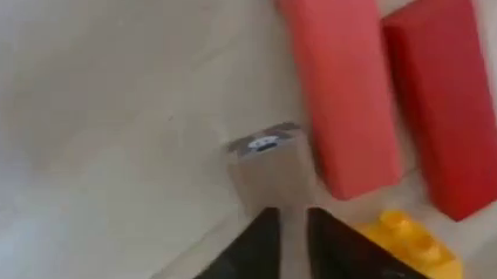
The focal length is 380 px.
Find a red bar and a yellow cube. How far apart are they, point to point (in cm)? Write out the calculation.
Red bar: at (444, 100), depth ≈ 11.6 cm
Yellow cube: at (410, 252), depth ≈ 11.8 cm
Gap across the image ≈ 4.8 cm
Depth gap = 11.8 − 11.6 = 0.2 cm
Total distance = √(gap across the image² + depth gap²) = √(4.8² + 0.2²) = 4.8 cm
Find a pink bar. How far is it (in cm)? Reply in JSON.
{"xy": [333, 70], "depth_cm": 10.0}
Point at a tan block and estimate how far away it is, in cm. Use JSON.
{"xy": [266, 164], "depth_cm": 10.9}
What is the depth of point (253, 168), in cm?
10.8
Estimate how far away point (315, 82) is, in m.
0.101
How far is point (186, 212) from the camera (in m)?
0.122
